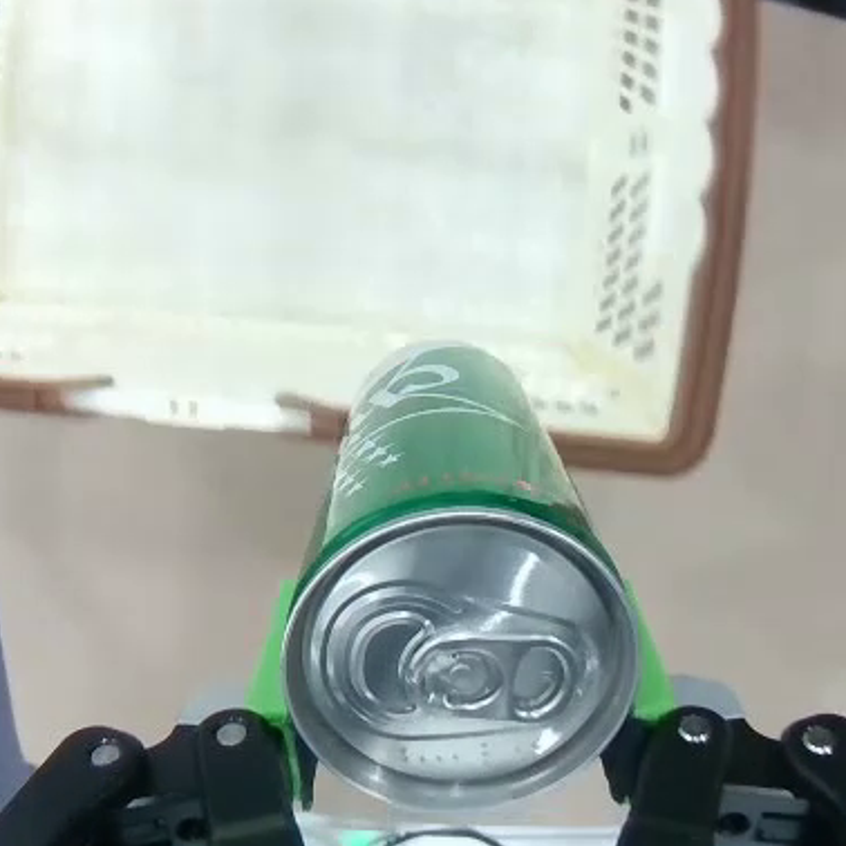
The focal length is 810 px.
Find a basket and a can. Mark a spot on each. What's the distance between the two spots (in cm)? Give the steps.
Basket: pixel (166, 135), depth ≈ 45.3 cm
Can: pixel (464, 656), depth ≈ 10.5 cm
Offset across the image ≈ 23.6 cm
Depth offset = 45.3 - 10.5 = 34.8 cm
Distance = sqrt(offset across the image^2 + depth offset^2) = sqrt(23.6^2 + 34.8^2) = 42.0 cm
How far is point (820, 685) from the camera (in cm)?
52.4
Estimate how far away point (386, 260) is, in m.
0.466
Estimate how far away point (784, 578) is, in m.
0.504
